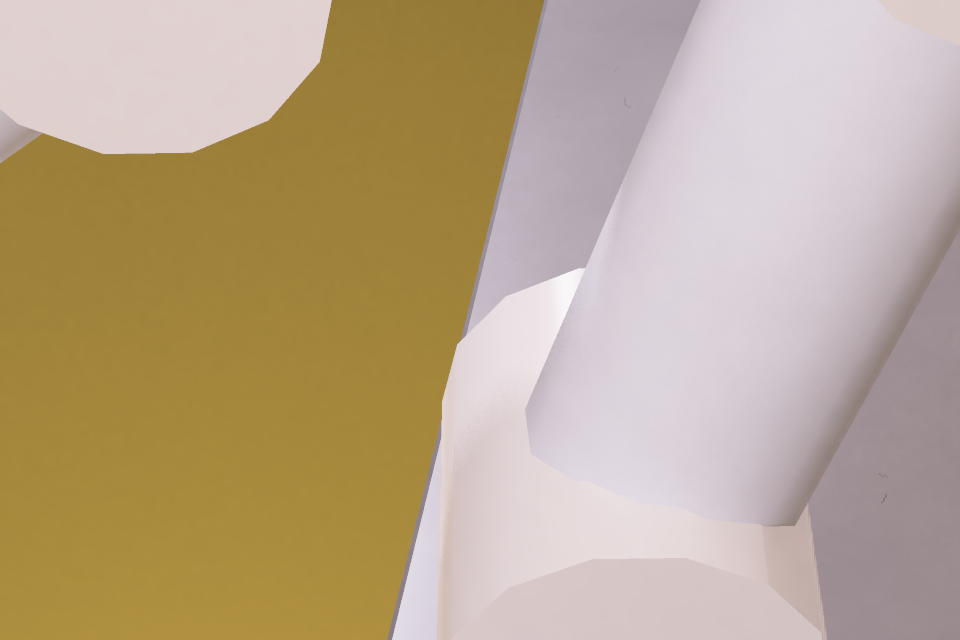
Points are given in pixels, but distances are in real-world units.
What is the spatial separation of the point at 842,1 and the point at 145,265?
1.819 meters

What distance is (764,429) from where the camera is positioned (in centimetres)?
50.4

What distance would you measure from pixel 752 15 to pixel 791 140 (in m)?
0.025

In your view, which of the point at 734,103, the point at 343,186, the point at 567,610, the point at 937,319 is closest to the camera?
the point at 734,103

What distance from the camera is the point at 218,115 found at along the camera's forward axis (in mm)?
531

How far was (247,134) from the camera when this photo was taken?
2.367m

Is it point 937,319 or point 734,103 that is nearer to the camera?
point 734,103

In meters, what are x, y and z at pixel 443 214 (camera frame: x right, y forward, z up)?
(-0.034, 2.262, 0.100)

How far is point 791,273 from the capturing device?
477 millimetres

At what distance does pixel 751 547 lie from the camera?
52.1 cm

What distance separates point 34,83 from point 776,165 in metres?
0.168

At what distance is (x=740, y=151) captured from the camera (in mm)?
467

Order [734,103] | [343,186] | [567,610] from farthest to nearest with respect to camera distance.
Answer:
1. [343,186]
2. [567,610]
3. [734,103]

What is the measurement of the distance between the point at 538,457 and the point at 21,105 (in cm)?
13.9

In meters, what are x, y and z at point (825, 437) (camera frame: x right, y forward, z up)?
(0.074, 0.516, -0.025)

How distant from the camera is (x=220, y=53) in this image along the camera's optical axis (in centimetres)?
52.0

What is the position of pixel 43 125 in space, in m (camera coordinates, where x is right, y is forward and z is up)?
(-0.097, 0.533, 0.043)

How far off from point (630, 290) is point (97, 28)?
12.8 centimetres

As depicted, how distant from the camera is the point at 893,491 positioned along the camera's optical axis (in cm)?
80.1

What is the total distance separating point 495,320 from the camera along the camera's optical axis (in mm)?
586

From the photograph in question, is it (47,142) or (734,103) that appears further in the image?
(47,142)

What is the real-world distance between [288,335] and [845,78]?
5.611ft
